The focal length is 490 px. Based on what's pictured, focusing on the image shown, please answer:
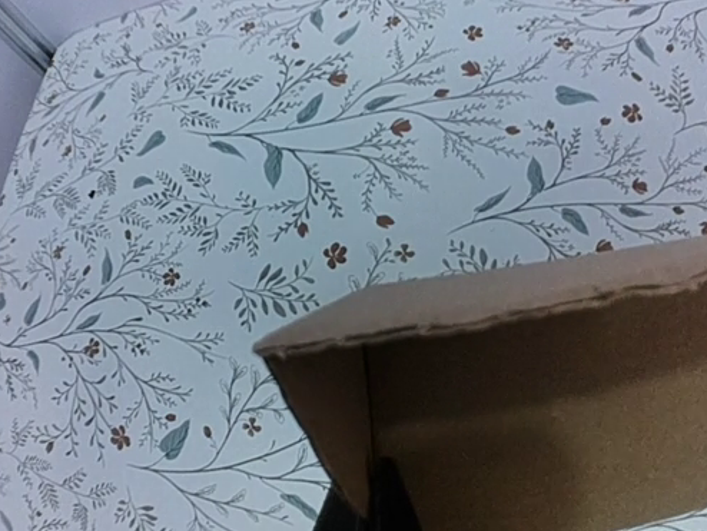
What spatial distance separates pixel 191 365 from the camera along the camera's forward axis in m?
0.321

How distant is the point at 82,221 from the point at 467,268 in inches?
12.99

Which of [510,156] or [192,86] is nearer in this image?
[510,156]

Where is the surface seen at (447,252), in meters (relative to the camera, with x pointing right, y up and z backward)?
(0.059, 0.008, -0.303)

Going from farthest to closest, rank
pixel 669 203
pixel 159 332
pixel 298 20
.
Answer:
pixel 298 20, pixel 159 332, pixel 669 203

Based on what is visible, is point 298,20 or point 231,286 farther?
point 298,20

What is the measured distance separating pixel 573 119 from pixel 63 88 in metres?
0.529

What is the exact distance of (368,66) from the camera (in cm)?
36.6

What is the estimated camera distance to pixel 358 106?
355 mm

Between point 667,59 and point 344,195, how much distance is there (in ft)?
0.915

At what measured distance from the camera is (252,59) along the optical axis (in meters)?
0.402

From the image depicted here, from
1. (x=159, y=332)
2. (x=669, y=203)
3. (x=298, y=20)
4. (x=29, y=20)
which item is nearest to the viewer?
(x=669, y=203)

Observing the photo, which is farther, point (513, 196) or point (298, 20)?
point (298, 20)

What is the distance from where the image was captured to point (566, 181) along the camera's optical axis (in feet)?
0.977

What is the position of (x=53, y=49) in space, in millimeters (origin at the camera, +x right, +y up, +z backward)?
(-406, 281, -526)

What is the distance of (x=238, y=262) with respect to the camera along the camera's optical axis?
13.28 inches

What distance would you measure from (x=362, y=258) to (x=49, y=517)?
1.076 ft

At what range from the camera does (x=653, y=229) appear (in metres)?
0.272

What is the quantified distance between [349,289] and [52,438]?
0.273 meters

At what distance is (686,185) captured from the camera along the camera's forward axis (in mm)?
274

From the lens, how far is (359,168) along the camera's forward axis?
1.108 feet

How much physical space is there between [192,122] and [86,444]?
0.915 ft

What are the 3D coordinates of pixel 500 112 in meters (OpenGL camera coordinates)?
(0.105, 0.108, -0.325)
